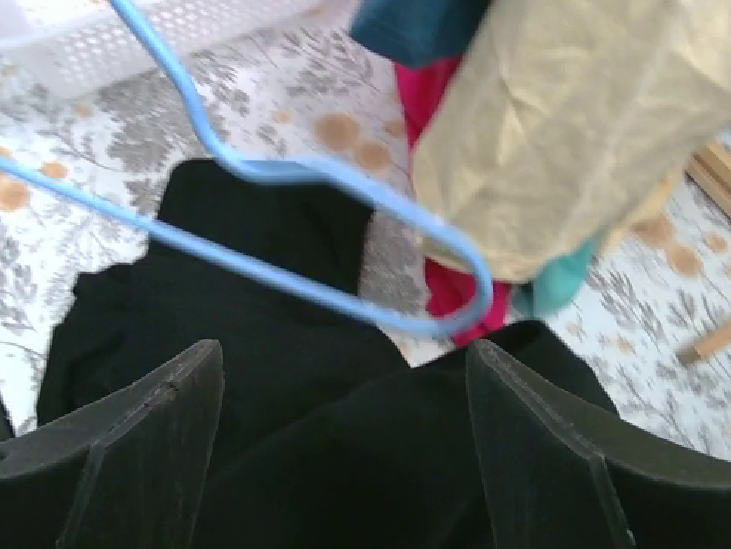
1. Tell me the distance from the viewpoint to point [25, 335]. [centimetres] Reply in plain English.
The distance between the lens and point [25, 335] is 43.1 cm.
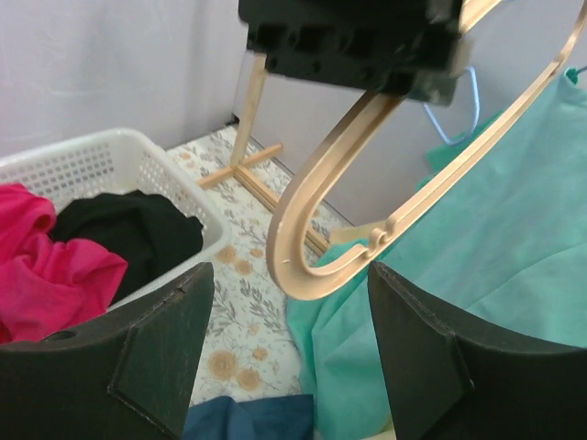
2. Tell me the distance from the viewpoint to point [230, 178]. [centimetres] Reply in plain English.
The distance between the lens and point [230, 178] is 70.8 cm.
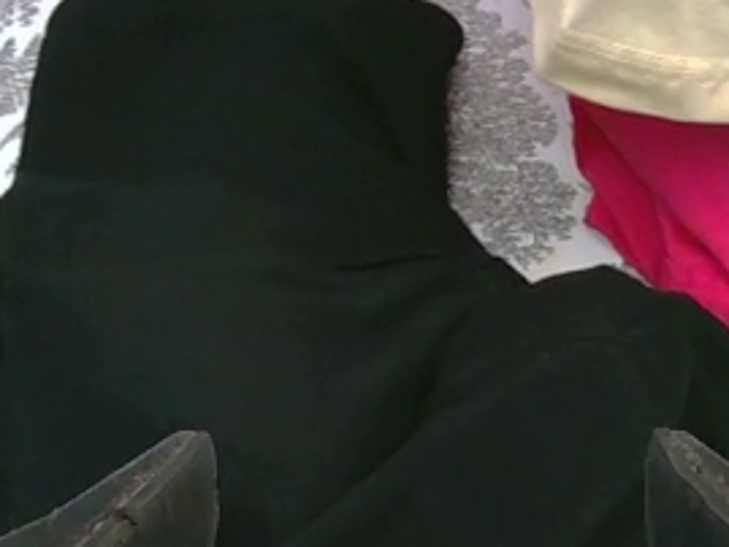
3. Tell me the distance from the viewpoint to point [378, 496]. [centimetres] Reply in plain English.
The distance between the lens and point [378, 496] is 29.1 cm.
